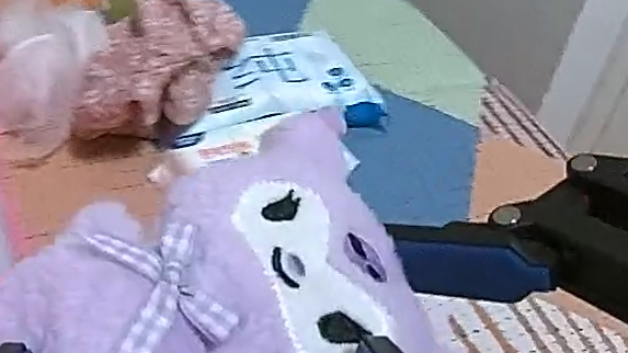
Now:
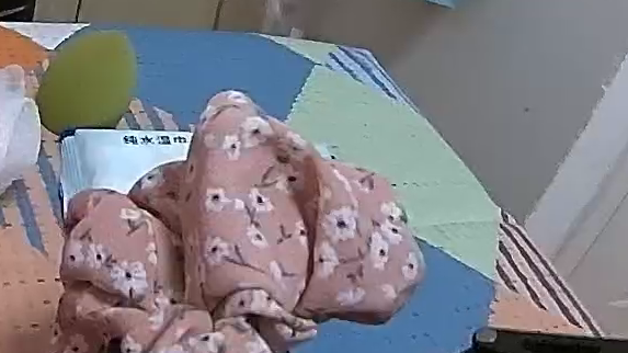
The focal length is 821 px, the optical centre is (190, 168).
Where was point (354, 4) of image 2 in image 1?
out of view
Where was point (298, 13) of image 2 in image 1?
out of view
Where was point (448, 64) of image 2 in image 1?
out of view
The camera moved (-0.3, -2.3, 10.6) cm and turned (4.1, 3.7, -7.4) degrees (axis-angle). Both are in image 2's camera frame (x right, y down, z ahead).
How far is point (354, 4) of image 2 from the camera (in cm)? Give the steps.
Same point in image 1: out of view, so can't triangulate
Depth ≈ 118.2 cm
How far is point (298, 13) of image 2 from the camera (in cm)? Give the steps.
Same point in image 1: out of view, so can't triangulate
Depth ≈ 126.1 cm
